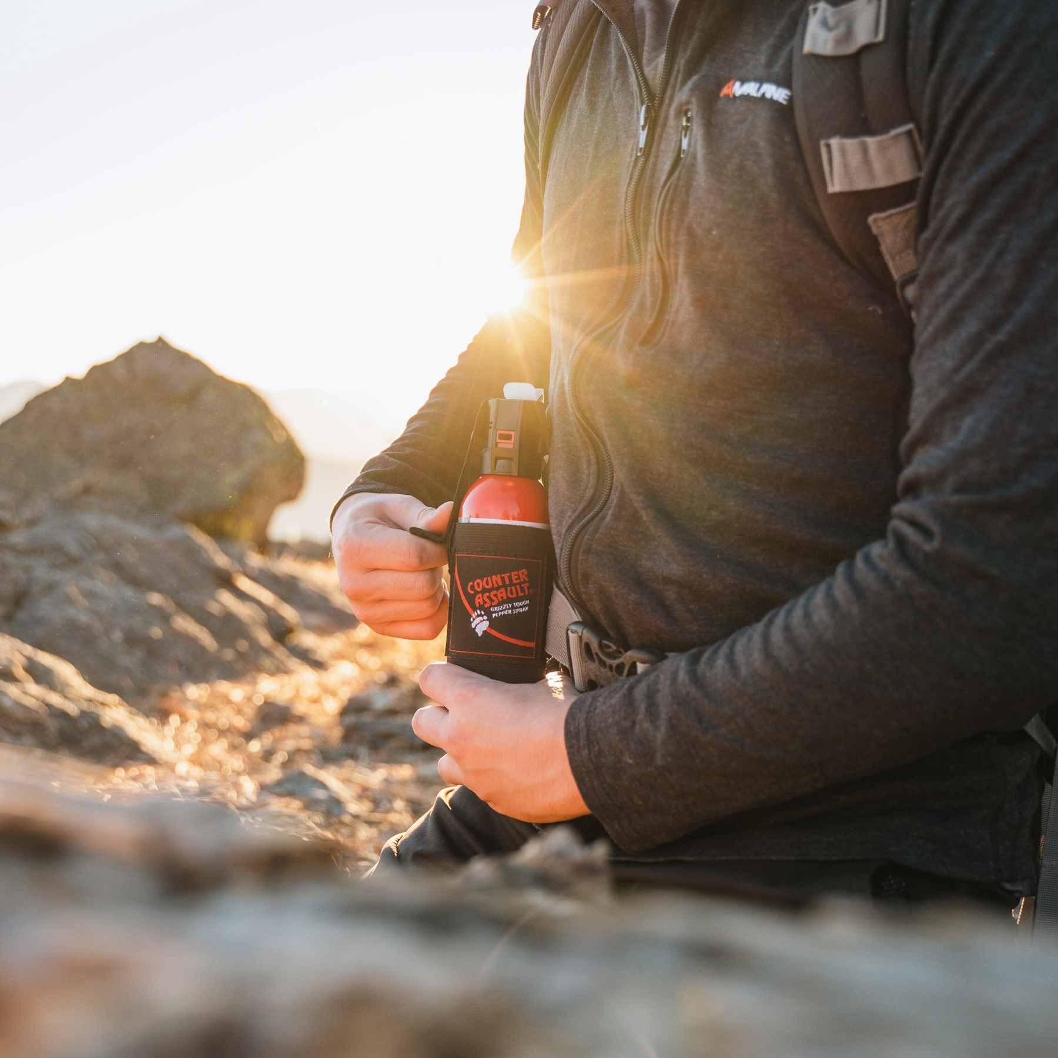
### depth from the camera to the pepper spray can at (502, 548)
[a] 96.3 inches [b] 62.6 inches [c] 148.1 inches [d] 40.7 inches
d

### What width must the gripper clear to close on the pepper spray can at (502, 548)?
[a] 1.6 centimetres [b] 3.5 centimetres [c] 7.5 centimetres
c

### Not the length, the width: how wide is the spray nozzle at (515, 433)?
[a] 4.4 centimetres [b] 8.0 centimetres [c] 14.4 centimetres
a

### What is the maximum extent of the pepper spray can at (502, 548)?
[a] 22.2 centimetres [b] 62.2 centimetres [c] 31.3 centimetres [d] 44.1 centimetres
a

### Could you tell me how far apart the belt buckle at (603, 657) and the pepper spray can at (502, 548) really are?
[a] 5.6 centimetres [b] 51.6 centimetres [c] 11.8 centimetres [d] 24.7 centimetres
c

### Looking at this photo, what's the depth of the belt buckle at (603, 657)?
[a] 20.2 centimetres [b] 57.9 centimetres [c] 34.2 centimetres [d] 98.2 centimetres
d

